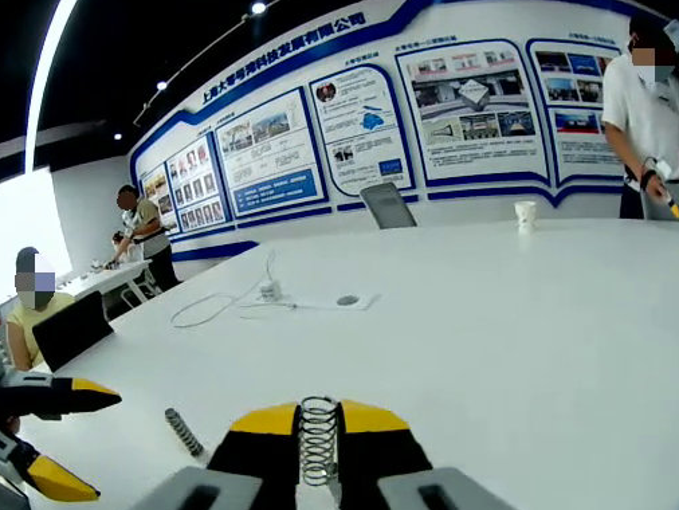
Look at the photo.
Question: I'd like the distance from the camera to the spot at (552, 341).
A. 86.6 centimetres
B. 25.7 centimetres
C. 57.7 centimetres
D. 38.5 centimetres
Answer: B

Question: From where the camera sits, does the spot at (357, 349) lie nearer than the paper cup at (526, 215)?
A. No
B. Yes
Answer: B

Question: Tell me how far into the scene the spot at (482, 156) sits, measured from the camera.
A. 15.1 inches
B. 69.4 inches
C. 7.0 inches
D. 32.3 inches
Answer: B

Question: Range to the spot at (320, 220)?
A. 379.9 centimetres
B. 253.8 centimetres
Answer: B

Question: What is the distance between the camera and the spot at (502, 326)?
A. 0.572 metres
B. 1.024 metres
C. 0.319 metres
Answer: C

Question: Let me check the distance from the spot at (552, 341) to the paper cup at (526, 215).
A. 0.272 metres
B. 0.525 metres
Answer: B

